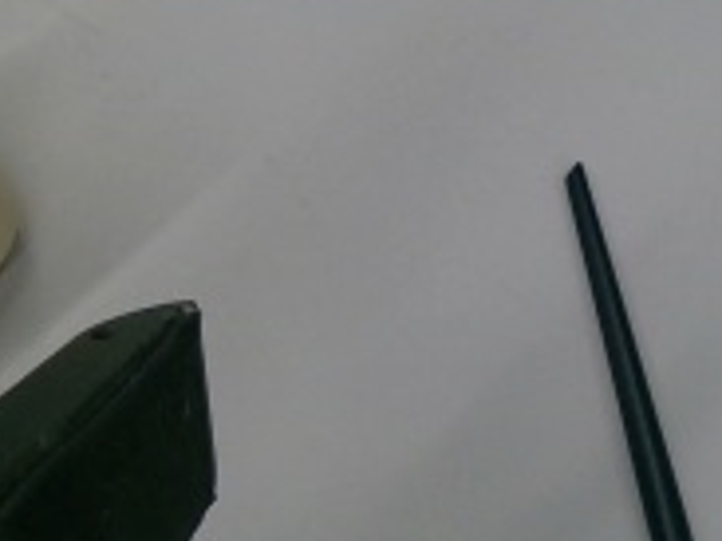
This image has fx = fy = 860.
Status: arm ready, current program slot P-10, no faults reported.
> Seen from the camera, which is farther off, the slim pen at [637, 408] or the spot at [684, 61]?
The spot at [684, 61]
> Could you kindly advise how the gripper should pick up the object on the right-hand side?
Please close the gripper gently across its narrow width, near the middle of its length, so that it doesn't roll or tip.
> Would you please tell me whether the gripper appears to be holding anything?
No object can be seen held in the gripper in this view.
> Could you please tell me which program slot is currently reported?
Program slot P-10.
> which is nearer, the spot at [151, 175] or the spot at [25, 456]
The spot at [25, 456]
> How far off is the spot at [25, 456] from the slim pen at [637, 408]? Round it.
Roughly 14 centimeters
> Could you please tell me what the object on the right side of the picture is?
It is a slim, dark, tapered stick with an angled tip, lying on the pale surface.
